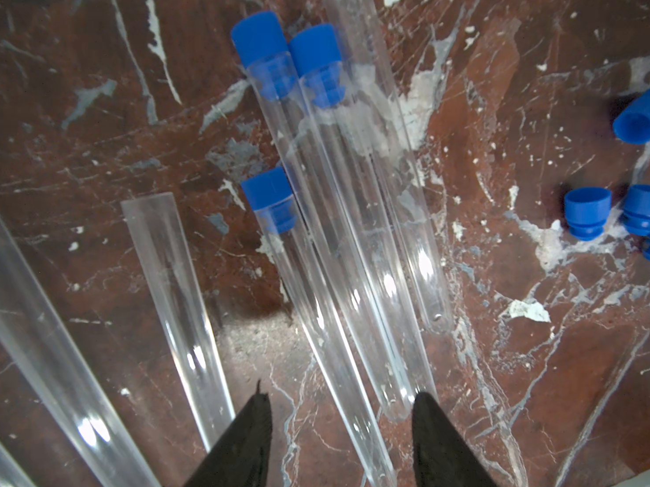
the spot at (384, 379) vs the spot at (29, 144) farther = the spot at (384, 379)
depth of the spot at (501, 134) = 12.0 cm
estimated depth of the spot at (117, 14) = 9.4 cm
dist the spot at (501, 134) to the spot at (117, 14) = 14.2 cm
nearer to lens (the spot at (304, 428) / the spot at (418, 210)) = the spot at (418, 210)
the spot at (64, 388) camera distance = 12.1 cm
the spot at (418, 210) distance from the spot at (304, 428) = 11.0 cm
